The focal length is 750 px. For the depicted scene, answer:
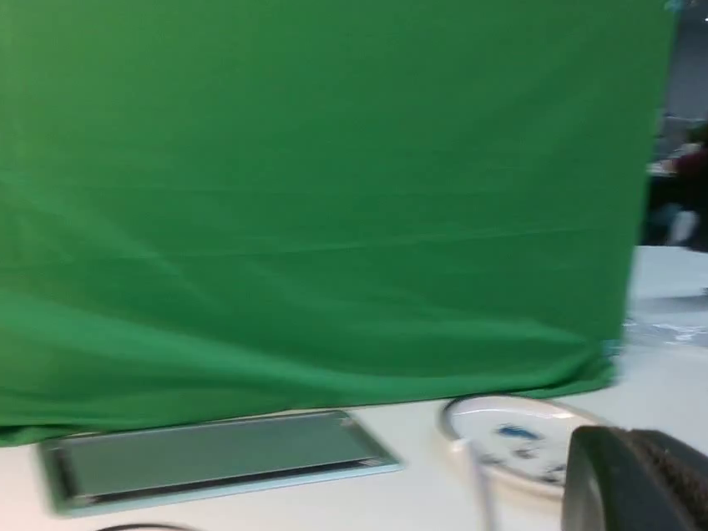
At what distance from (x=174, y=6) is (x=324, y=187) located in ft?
0.67

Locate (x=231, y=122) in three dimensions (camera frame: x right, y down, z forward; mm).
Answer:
(-106, -124, 653)

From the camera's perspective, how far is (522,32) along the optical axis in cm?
76.7

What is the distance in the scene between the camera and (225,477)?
24.12 inches

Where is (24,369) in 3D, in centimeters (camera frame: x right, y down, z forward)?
(-27.3, 8.6, 62.2)

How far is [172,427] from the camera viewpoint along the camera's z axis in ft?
2.25

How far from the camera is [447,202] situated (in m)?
0.78

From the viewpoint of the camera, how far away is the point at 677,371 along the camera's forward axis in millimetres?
1023

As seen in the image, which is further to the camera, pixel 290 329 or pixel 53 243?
pixel 290 329

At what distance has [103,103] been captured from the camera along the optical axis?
0.60 m

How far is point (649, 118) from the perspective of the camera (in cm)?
88.0

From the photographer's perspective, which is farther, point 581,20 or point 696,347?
point 696,347

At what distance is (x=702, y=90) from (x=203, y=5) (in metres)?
4.35

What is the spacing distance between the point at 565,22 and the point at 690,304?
0.78 m

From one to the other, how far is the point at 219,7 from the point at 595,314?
568 mm

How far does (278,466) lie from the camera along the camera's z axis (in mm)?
641

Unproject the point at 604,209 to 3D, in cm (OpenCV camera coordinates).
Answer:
(29.0, -6.4, 88.2)

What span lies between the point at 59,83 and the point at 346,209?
0.28m

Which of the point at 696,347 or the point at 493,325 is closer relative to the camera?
the point at 493,325

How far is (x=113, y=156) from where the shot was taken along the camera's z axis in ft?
2.02

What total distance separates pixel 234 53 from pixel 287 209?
14.5cm

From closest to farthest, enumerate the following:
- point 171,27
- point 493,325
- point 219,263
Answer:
point 171,27, point 219,263, point 493,325

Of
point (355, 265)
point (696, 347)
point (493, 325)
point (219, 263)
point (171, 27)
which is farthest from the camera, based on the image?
point (696, 347)
